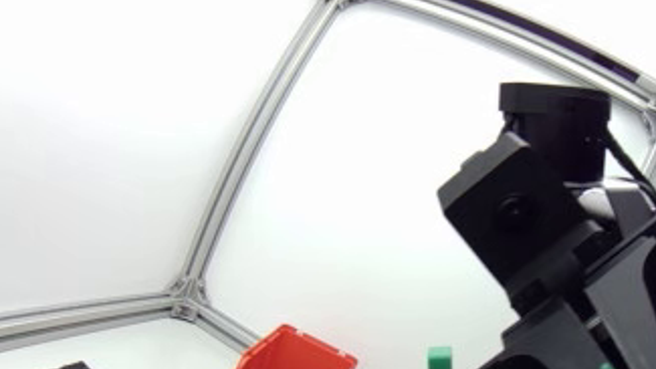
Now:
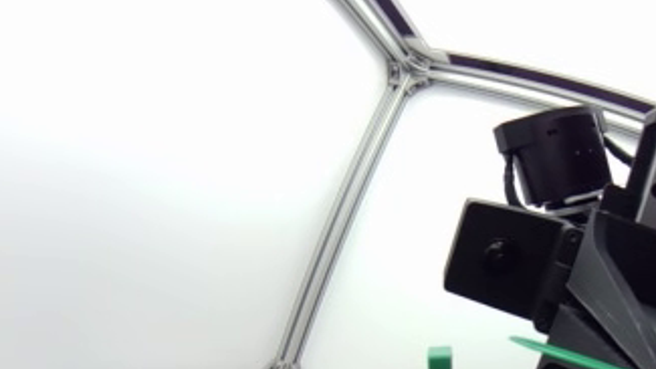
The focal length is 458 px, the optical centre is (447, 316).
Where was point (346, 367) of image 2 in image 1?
[252, 285]
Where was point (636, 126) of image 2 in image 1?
[572, 67]
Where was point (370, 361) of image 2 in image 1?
[276, 279]
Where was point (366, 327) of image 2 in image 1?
[273, 244]
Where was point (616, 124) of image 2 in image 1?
[552, 62]
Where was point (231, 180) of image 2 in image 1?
[147, 90]
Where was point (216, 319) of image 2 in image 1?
[123, 236]
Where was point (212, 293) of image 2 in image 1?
[120, 208]
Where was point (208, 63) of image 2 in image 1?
out of view
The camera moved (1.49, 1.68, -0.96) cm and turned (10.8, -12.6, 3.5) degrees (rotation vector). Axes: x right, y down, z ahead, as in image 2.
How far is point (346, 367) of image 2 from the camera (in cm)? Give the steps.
Match in image 1: (252, 285)
Lens distortion: too large to triangulate
Depth by eye ≈ 91.8 cm
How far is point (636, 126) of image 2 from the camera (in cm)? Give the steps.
Match in image 1: (572, 67)
Lens distortion: too large to triangulate
Depth by eye ≈ 74.3 cm
